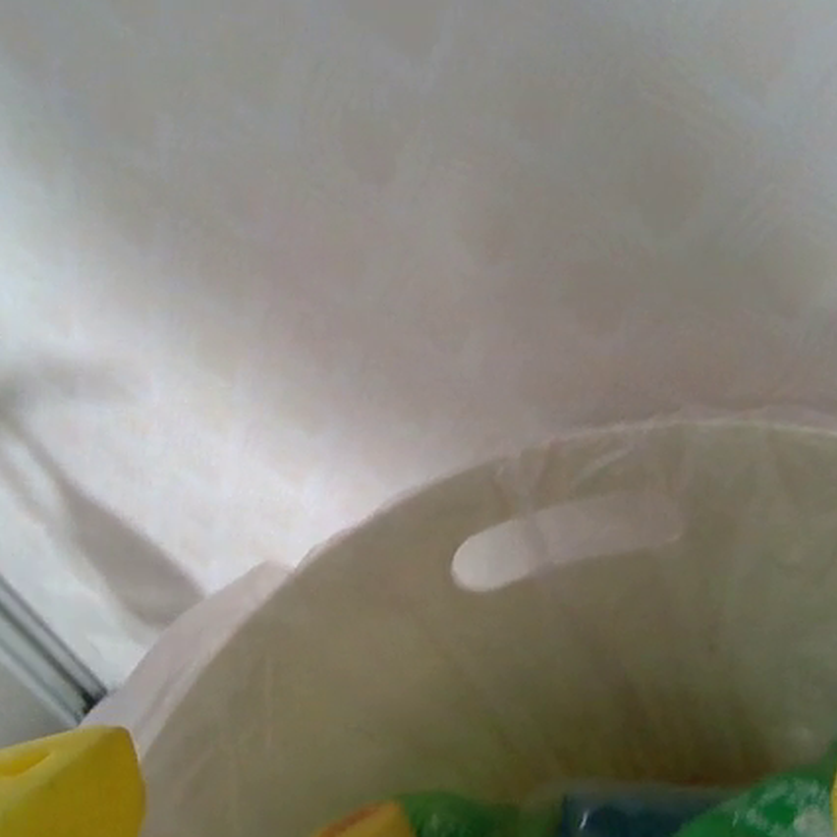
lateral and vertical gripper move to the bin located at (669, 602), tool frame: 7.0 cm right; 10.0 cm down
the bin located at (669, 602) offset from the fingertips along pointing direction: 18.4 cm
